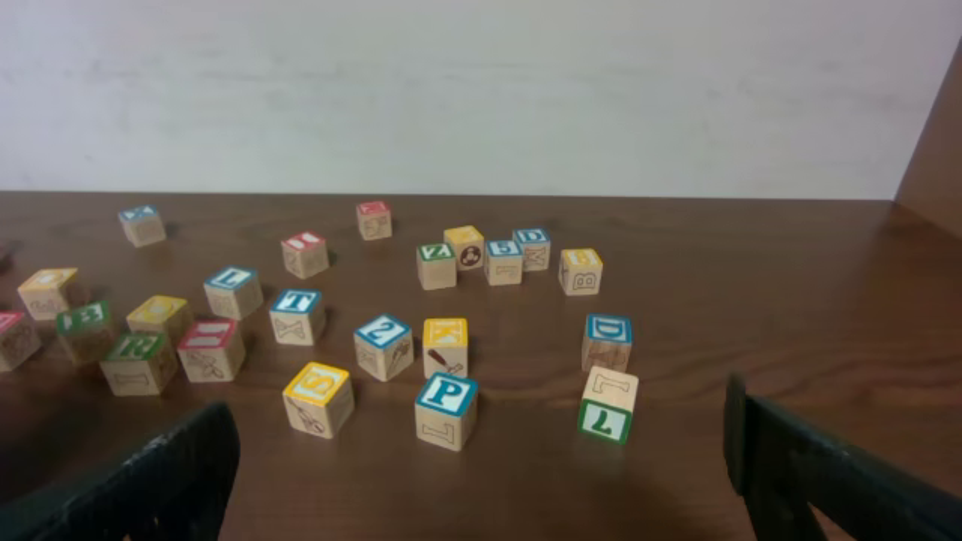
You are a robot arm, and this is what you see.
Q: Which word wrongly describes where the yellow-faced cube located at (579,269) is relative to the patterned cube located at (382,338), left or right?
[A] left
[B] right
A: A
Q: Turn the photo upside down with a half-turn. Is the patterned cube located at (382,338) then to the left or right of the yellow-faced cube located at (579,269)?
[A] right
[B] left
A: A
